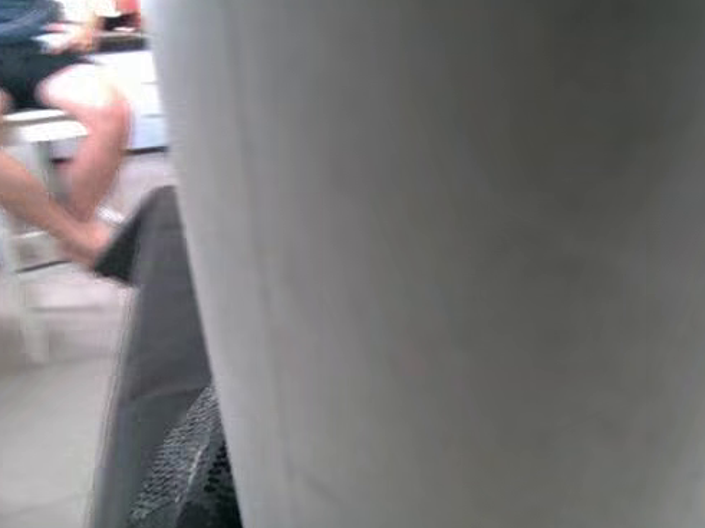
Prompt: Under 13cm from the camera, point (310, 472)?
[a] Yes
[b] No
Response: a

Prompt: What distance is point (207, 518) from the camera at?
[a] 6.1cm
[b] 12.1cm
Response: a

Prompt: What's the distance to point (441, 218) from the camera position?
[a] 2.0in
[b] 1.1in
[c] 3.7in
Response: a

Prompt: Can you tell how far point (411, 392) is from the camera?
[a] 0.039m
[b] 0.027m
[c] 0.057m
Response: c

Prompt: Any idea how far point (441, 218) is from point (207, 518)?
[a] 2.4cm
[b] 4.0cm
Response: b

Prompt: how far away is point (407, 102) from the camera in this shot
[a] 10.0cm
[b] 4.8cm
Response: b

